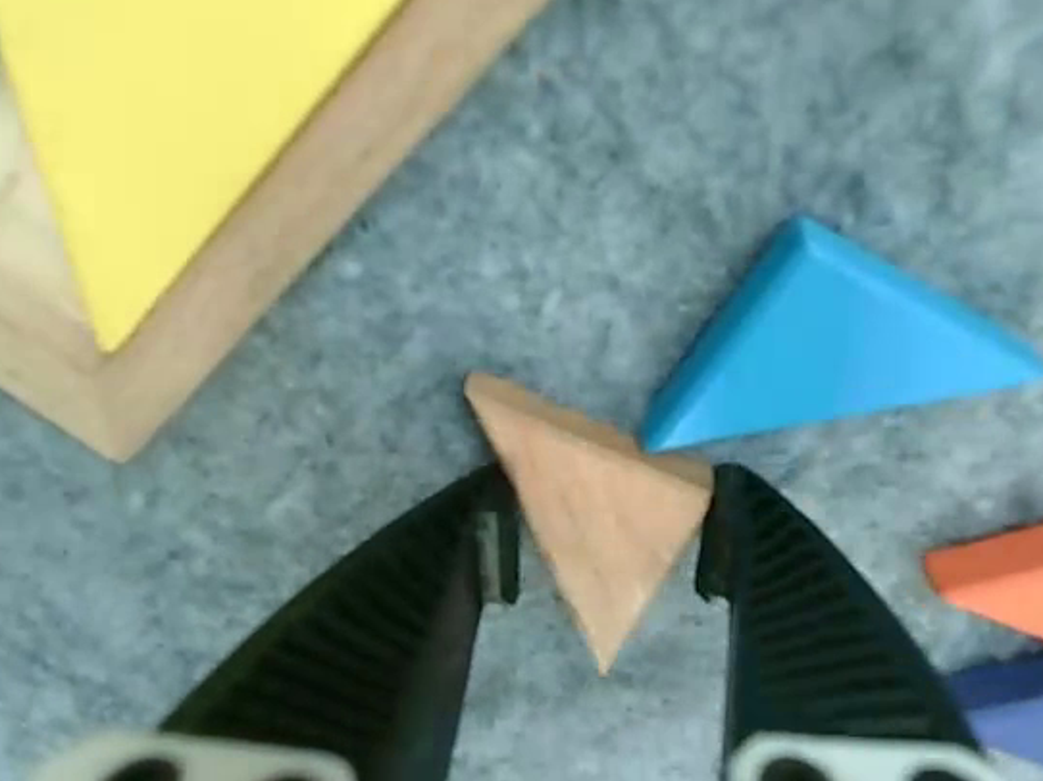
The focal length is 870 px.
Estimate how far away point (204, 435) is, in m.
0.118
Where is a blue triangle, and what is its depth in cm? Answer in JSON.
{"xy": [828, 335], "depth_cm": 9.6}
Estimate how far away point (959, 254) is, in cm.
10.1
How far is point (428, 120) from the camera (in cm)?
8.7
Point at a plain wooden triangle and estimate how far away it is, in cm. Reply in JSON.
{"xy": [614, 510], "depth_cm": 11.0}
